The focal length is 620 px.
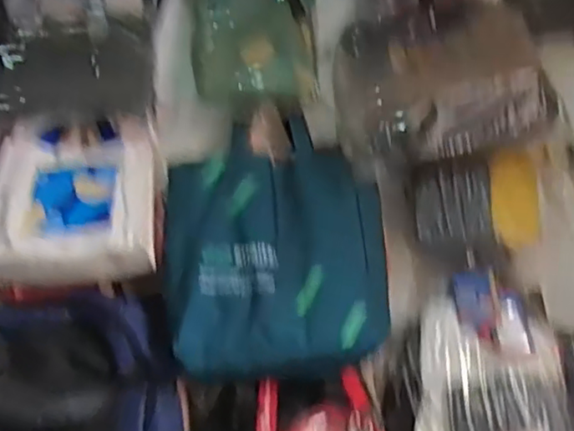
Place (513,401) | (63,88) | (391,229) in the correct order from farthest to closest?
(63,88) > (391,229) > (513,401)

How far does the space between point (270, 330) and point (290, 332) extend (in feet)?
0.11

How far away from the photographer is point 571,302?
1213 millimetres

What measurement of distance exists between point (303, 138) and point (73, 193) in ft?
1.50

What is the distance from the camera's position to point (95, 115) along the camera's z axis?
1.29 meters

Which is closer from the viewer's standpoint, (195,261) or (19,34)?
(195,261)

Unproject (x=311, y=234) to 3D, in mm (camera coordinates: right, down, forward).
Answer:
(44, 34, 1117)

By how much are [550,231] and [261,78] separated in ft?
2.14

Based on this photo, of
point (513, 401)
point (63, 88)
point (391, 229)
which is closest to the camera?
point (513, 401)

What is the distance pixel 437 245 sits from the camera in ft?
3.87

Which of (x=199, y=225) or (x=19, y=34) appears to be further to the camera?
(x=19, y=34)

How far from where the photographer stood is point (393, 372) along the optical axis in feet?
3.86

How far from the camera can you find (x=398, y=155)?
1.08 metres

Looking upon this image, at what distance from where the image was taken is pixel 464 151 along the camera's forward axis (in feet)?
3.62

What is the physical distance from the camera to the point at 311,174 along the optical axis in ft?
4.00

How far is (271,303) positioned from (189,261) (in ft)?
0.58

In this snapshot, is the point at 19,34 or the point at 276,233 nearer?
the point at 276,233

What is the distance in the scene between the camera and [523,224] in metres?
1.15

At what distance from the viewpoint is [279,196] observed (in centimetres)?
117.4

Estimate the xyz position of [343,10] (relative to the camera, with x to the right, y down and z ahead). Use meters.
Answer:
(0.124, -0.447, 1.337)

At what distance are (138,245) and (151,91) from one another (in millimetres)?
366

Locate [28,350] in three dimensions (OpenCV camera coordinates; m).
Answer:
(-0.435, 0.227, 1.062)

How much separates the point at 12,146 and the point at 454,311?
90.4 cm
